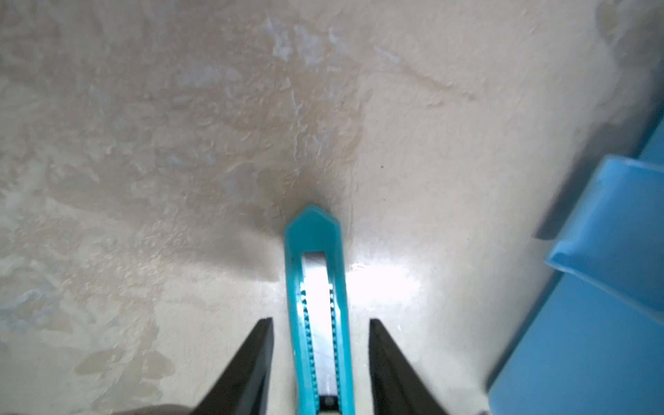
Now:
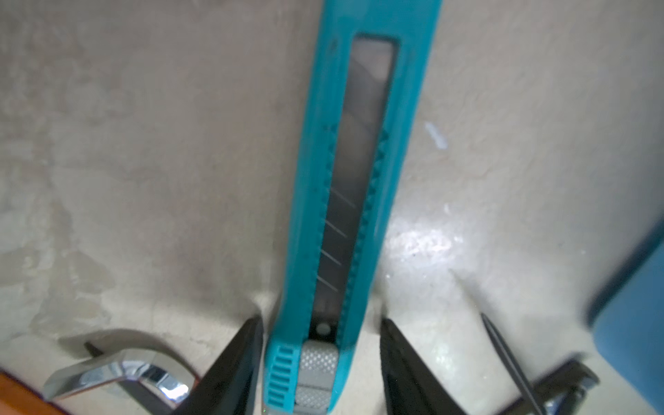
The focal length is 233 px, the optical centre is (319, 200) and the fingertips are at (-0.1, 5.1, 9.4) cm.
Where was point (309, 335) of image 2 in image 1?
[320, 408]
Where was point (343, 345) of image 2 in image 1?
[343, 413]
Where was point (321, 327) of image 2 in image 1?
[328, 400]
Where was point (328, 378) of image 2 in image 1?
out of view
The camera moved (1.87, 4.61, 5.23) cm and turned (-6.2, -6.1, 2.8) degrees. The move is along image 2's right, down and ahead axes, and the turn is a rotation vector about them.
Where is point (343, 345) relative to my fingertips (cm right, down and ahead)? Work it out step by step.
In image 1: (343, 413)
Lens distortion: small, but non-square pixels can throw off triangulation
Estimated depth ≈ 8.5 cm
Right of the camera ≈ 0.9 cm
Down from the camera ≈ 5.0 cm
Offset = (right, down, depth) - fingertips = (0.9, 5.0, 8.5) - (-0.1, 5.1, 9.4) = (1.0, -0.1, -0.9) cm
Would closing now pinch that exact spot? yes
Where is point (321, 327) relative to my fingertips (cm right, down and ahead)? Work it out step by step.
In image 1: (328, 400)
Lens distortion: small, but non-square pixels can throw off triangulation
Estimated depth ≈ 8.9 cm
Right of the camera ≈ 0.1 cm
Down from the camera ≈ 4.6 cm
Offset = (right, down, depth) - fingertips = (0.1, 4.6, 8.9) - (-0.1, 5.1, 9.4) = (0.2, -0.5, -0.5) cm
Would closing now pinch that exact spot? yes
